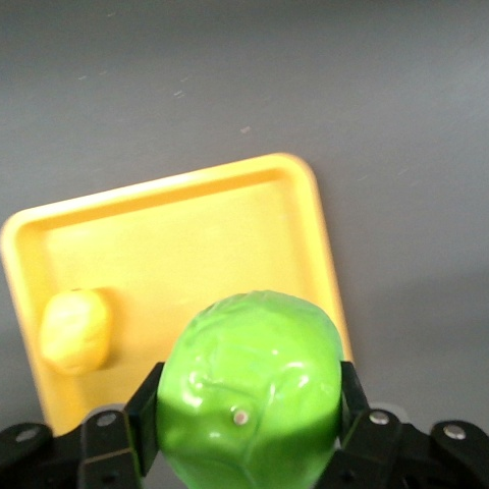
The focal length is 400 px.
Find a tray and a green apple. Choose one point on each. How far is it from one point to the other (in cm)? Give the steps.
Tray: pixel (187, 234), depth ~ 42.6 cm
Green apple: pixel (249, 391), depth ~ 11.8 cm
Offset across the image ~ 10.0 cm
Depth offset = 42.6 - 11.8 = 30.8 cm
Distance = sqrt(offset across the image**2 + depth offset**2) = sqrt(10.0**2 + 30.8**2) = 32.4 cm
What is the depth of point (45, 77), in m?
0.42
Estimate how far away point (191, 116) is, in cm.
41.5
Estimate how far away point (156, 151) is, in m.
0.42
